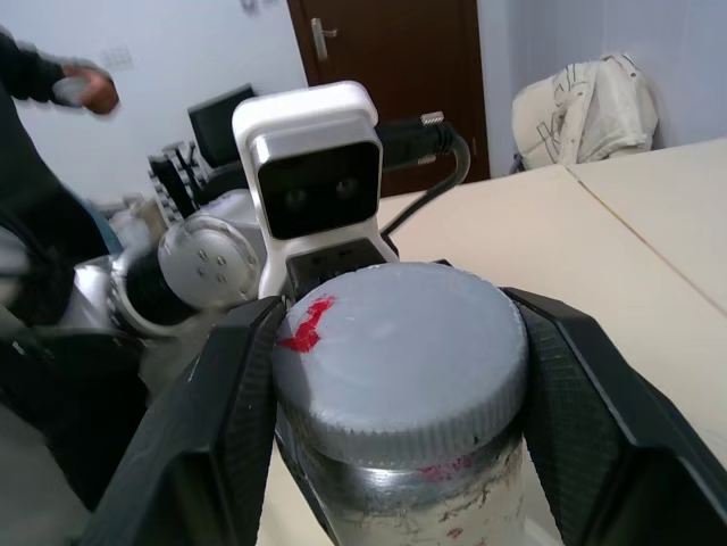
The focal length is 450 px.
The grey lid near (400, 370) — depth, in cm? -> It's about 7.9 centimeters away.
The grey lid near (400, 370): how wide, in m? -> Looks like 0.045 meters.
